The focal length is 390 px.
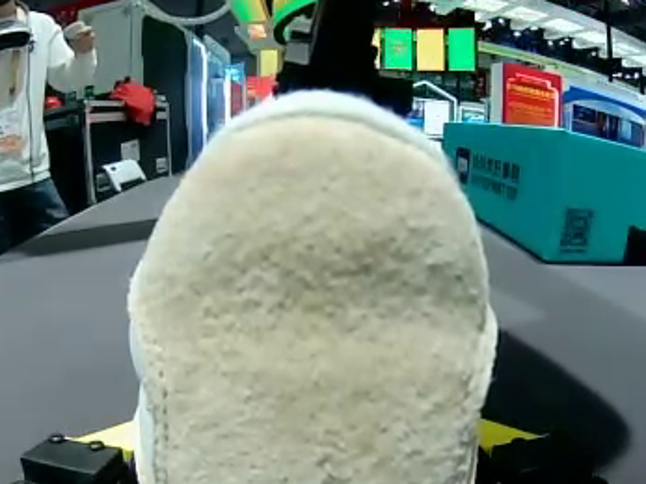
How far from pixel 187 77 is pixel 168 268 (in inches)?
207.01

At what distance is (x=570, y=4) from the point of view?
4.82 m

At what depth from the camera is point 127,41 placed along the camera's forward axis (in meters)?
4.03

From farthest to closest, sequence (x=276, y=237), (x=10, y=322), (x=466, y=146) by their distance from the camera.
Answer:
(x=466, y=146) → (x=10, y=322) → (x=276, y=237)

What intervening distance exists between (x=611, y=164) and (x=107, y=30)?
5.38m

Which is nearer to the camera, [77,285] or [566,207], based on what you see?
[77,285]

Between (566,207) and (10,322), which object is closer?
(10,322)

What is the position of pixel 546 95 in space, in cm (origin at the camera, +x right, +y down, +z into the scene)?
(381.6, -257.2, 567.4)

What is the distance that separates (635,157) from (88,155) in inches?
83.68

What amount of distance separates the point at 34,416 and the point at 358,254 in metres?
0.18

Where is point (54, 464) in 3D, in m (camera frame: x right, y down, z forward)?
(-0.055, 0.045, 0.058)

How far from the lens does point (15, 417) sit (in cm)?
13.3

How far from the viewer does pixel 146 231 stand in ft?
1.47

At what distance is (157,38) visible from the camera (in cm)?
419.0

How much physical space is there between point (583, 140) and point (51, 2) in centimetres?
597.7

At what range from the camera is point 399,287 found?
5.7 centimetres

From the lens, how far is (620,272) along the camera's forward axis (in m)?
0.35

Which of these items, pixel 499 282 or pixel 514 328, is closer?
pixel 514 328

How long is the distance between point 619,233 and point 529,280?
0.538 feet

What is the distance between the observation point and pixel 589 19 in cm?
493.0

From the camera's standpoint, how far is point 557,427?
14.5cm

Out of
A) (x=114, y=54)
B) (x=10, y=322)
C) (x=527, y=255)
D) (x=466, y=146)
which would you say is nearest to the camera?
(x=10, y=322)

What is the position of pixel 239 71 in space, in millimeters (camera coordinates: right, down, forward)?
(-1284, -2698, 5715)
